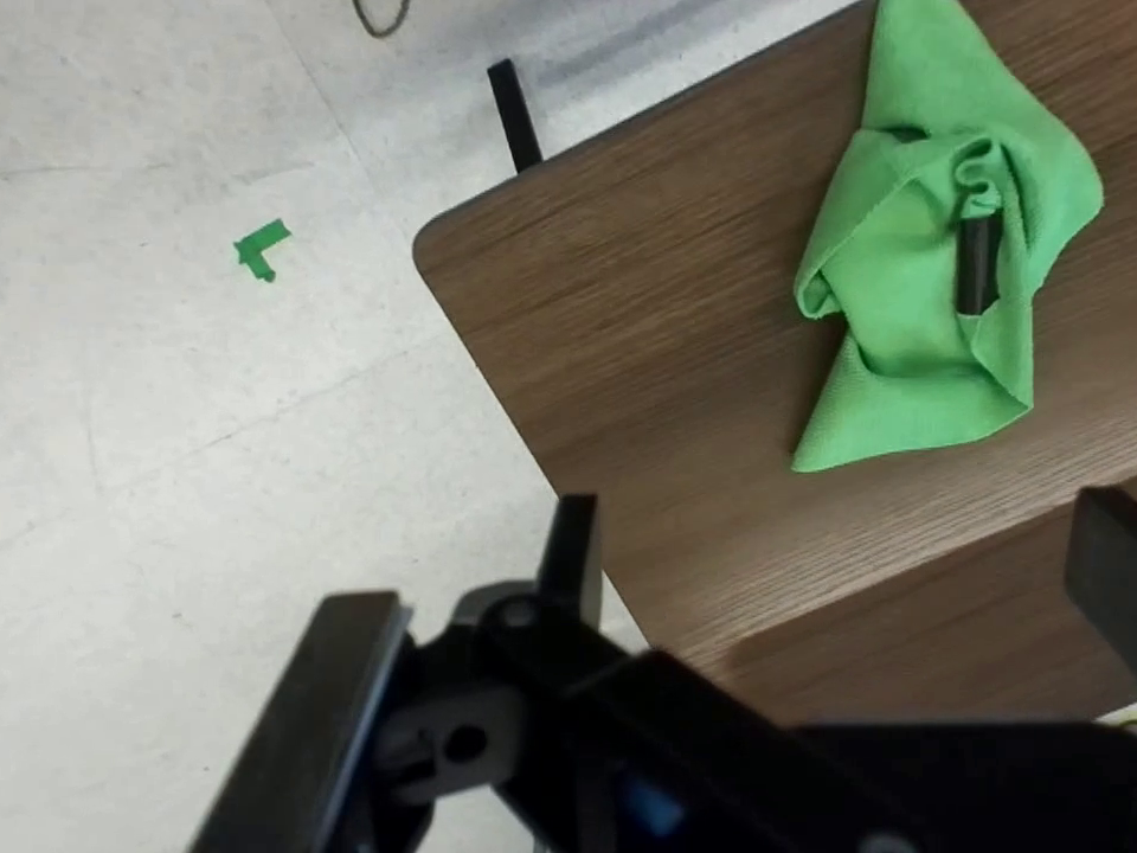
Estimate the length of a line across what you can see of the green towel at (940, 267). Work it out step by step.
Actual span ≈ 19.1 cm
Edges: (885, 452), (1002, 64)
Span in pixels = √((1002 − 885)² + (452 − 64)²) = 405 px
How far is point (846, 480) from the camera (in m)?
0.48
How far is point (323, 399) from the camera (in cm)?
119.8
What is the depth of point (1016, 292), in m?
0.39
